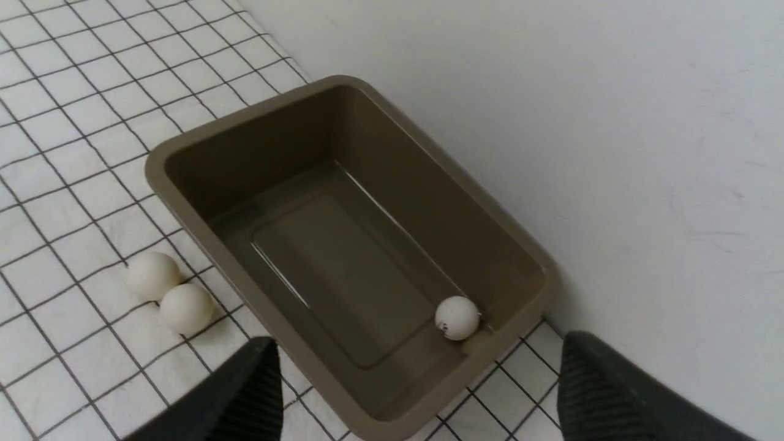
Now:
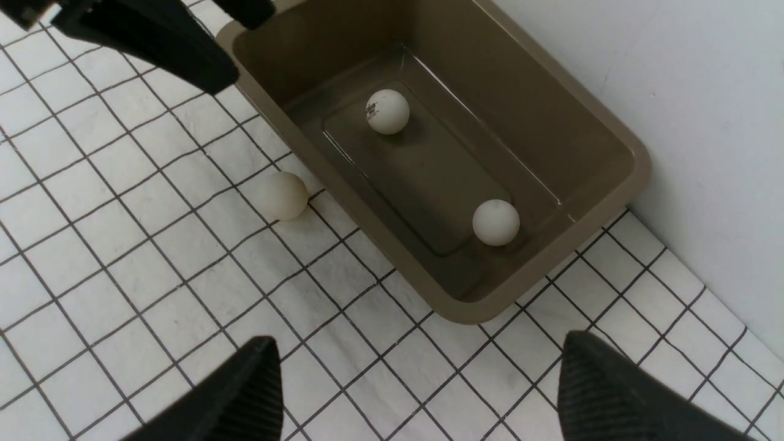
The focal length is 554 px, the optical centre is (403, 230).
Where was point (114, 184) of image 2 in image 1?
[26, 297]
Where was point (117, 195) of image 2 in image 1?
[28, 309]
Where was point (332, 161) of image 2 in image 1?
[259, 272]
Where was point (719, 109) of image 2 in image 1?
[615, 232]
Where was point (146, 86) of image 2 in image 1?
[73, 197]
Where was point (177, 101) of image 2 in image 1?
[104, 213]
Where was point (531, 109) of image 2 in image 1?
[451, 225]
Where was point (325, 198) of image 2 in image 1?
[245, 312]
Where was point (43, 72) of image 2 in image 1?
out of view
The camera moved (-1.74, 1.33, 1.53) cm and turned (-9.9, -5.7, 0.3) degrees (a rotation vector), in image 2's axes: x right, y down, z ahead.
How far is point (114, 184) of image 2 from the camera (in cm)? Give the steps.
Match in image 1: (26, 297)
Lens distortion: small
Corrected for the turn = (26, 297) rotated by (9.9, 5.7, -0.3) degrees = (104, 201)
Parallax in y = 201 - 184 = 17 px
Pixels from centre = 201 - 230 = -29 px
Depth = (focal length * move down - pixels from centre * move ahead) / parallax = (554 * 1.33 - (-29) * 1.53) / 17 = (736.82 - (-44.37)) / 17 = 781.19 / 17 = 46.0 cm
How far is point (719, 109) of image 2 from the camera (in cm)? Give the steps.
Match in image 1: (615, 232)
Lens distortion: small
Corrected for the turn = (615, 232) rotated by (9.9, 5.7, -0.3) degrees = (685, 132)
Parallax in x = 685 - 719 = -34 px
Pixels from centre = 685 - 403 = 282 px
Depth = (focal length * move right - pixels from centre * move ahead) / parallax = (554 * (-1.74) - 282 * 1.53) / (-34) = (-963.96 - 431.46) / (-34) = -1395.42 / (-34) = 41.0 cm
